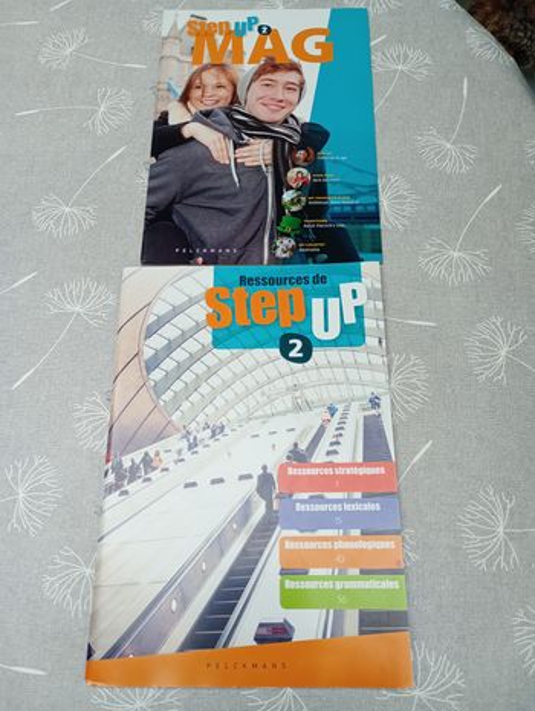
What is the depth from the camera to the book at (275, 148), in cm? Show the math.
Edges: (261, 11), (261, 264)
Real size parallel to the image plane ≈ 23.6 cm
Size in pixels = 264 - 11 = 253 px
Focal length ≈ 580 px
Distance from the camera = focal length · real size / size in pixels = 580 · 23.6 / 253 = 54.1 cm
